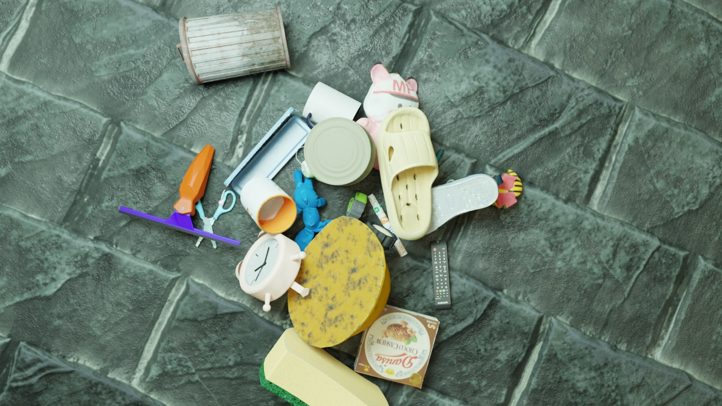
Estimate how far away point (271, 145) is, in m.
1.017
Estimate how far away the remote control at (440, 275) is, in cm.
109.3
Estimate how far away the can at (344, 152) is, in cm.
97.1
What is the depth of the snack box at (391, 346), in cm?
107.1
